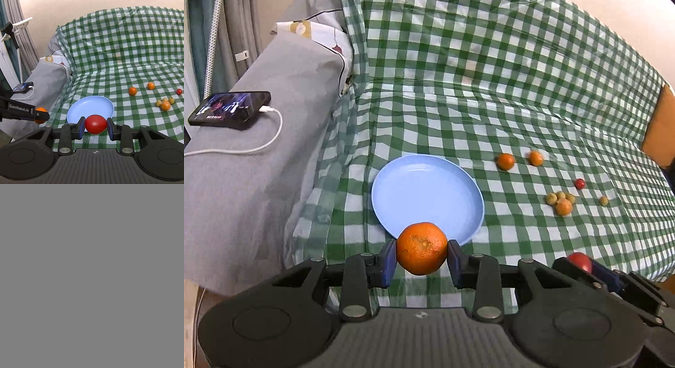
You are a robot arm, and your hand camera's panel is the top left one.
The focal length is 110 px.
[INFO] measured depth of the spot at pixel (x=114, y=119): 0.38 m
[INFO] distance from camera to the spot at pixel (x=18, y=133): 0.31 m
[INFO] the red tomato @ (x=96, y=124) observed depth: 0.12 m
[INFO] depth of the spot at pixel (x=30, y=114): 0.15 m
